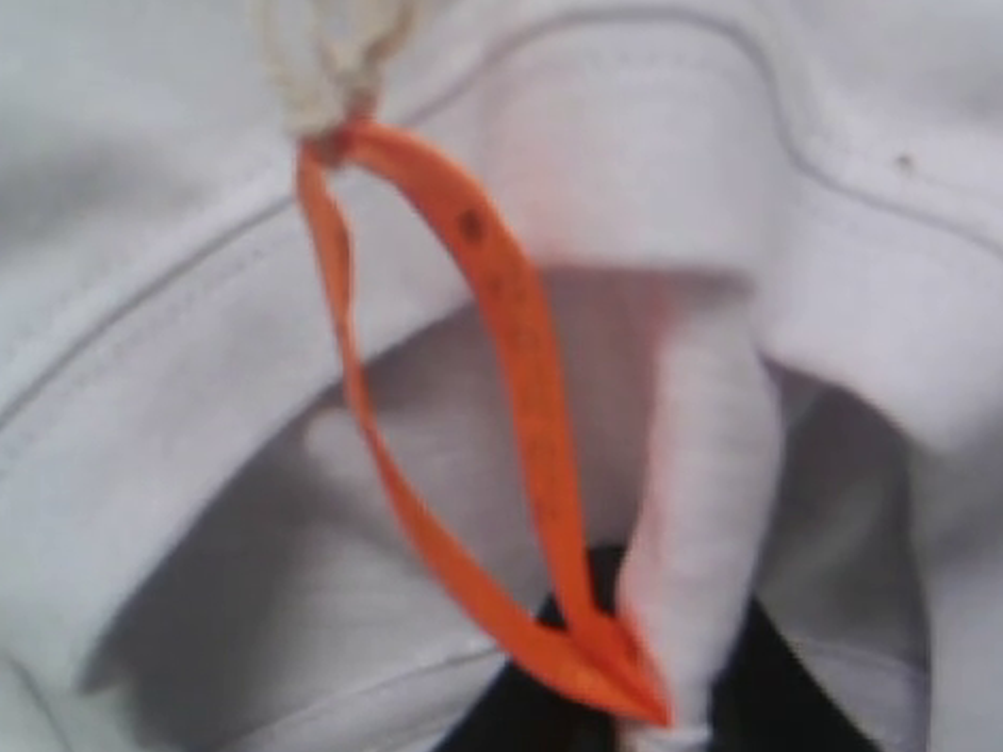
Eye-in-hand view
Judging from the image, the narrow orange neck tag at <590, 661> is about 5.2cm long.
